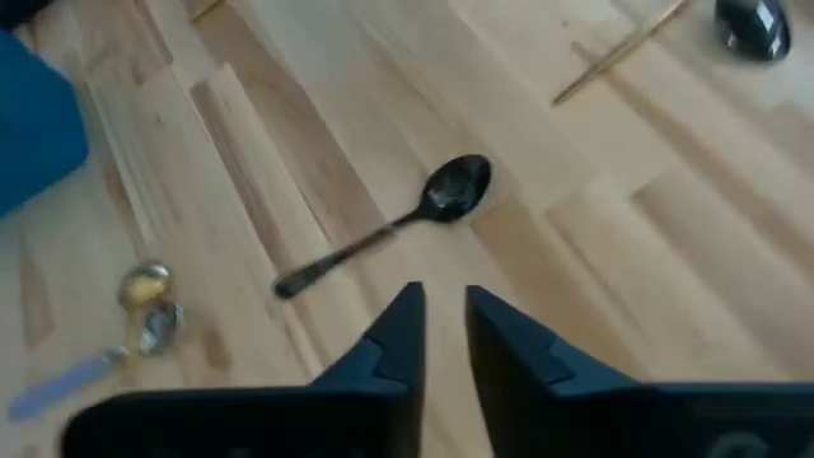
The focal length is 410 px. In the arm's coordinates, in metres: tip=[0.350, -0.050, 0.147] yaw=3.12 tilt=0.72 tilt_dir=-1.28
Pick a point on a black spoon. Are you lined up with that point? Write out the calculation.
Black spoon: pixel (455, 185)
Spot straight below the gripper: (498, 337)
Gap right in the picture ≈ -0.021 m
Gap up in the picture ≈ 0.096 m
Picture right, in the arm's axes = (cos(yaw), sin(yaw)) = (cos(3.12), sin(3.12)) = (-1.000, 0.022)
Picture up, in the arm's axes = (-sin(yaw), cos(yaw)) = (-0.022, -1.000)
Move = gap right × picture right + gap up × picture up = -0.021 × (-1.000, 0.022) + 0.096 × (-0.022, -1.000) = (0.019, -0.096) m
Goal = tip + move = (0.350, -0.050) + (0.019, -0.096) = (0.369, -0.146) m
Length of the move = √(0.019² + (-0.096)²) = 0.098 m
Lined up (within 0.02 m)? 0.098 ≥ 0.02, so no
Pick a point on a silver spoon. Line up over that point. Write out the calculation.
Silver spoon: pixel (52, 392)
Spot straight below the gripper: (498, 337)
Gap right in the picture ≈ -0.335 m
Gap up in the picture ≈ -0.038 m
Picture right, in the arm's axes = (cos(yaw), sin(yaw)) = (cos(3.12), sin(3.12)) = (-1.000, 0.022)
Picture up, in the arm's axes = (-sin(yaw), cos(yaw)) = (-0.022, -1.000)
Move = gap right × picture right + gap up × picture up = -0.335 × (-1.000, 0.022) + (-0.038) × (-0.022, -1.000) = (0.336, 0.031) m
Goal = tip + move = (0.350, -0.050) + (0.336, 0.031) = (0.686, -0.019) m
Length of the move = √(0.336² + 0.031²) = 0.337 m
Lined up before the move (within 0.02 m)? 0.337 ≥ 0.02, so no
